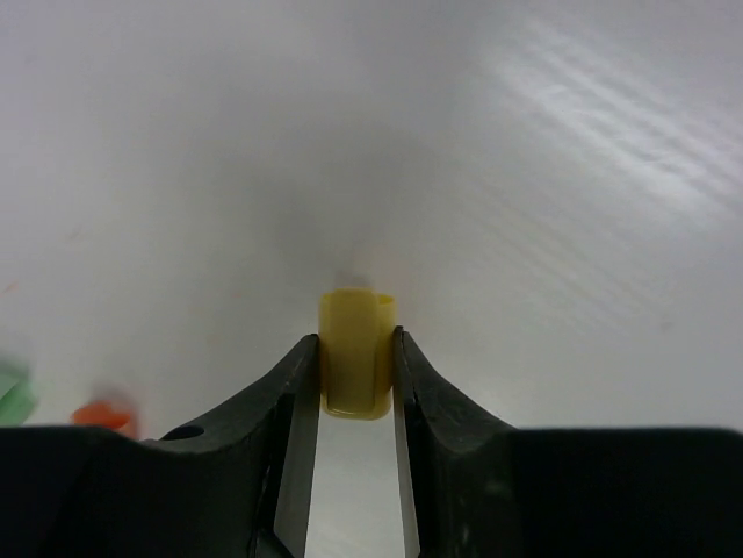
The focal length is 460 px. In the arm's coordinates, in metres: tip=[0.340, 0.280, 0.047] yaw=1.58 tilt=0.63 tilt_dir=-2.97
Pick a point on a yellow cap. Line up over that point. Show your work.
Yellow cap: at (356, 316)
Where the gripper would land: (357, 341)
Error right in the image ≈ 0.001 m
Error up in the image ≈ 0.013 m
Image right, in the arm's axes = (cos(yaw), sin(yaw)) = (cos(1.58), sin(1.58)) = (-0.009, 1.000)
Image up, in the arm's axes = (-sin(yaw), cos(yaw)) = (-1.000, -0.009)
Move = error right × image right + error up × image up = 0.001 × (-0.009, 1.000) + 0.013 × (-1.000, -0.009) = (-0.013, 0.001) m
New position = tip + move = (0.340, 0.280) + (-0.013, 0.001) = (0.327, 0.281) m
Length of the move = √((-0.013)² + 0.001²) = 0.013 m
Lined up already (within 0.02 m)? 0.013 < 0.02, so yes
